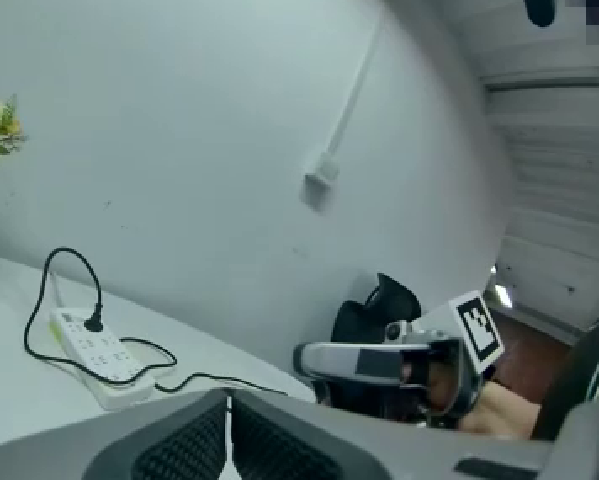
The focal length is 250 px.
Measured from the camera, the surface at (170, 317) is 63 cm away.
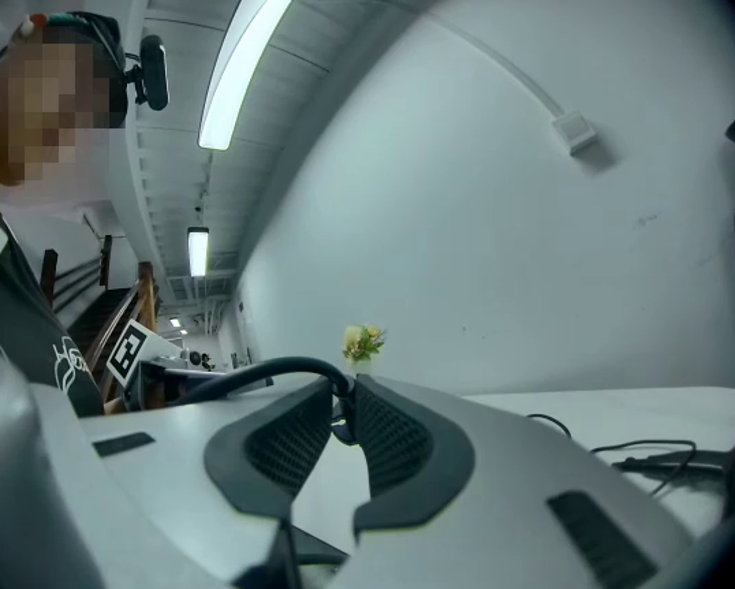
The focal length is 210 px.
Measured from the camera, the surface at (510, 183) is 47 cm away.
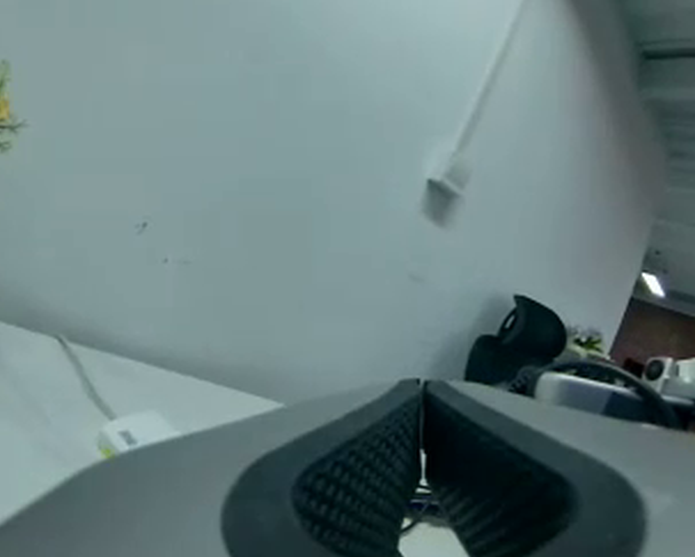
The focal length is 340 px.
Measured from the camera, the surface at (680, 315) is 315 cm away.
